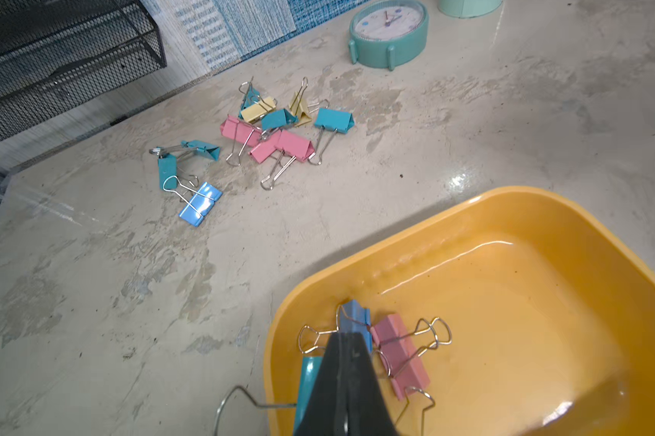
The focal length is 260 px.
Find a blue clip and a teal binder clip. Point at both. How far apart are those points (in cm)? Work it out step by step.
Blue clip: pixel (280, 118), depth ≈ 34.6 cm
Teal binder clip: pixel (208, 150), depth ≈ 37.1 cm
Gap across the image ≈ 11.5 cm
Depth gap = 37.1 - 34.6 = 2.5 cm
Distance = sqrt(gap across the image^2 + depth gap^2) = sqrt(11.5^2 + 2.5^2) = 11.8 cm
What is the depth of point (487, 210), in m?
0.210
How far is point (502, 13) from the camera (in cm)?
41.8
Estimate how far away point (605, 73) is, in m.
0.317
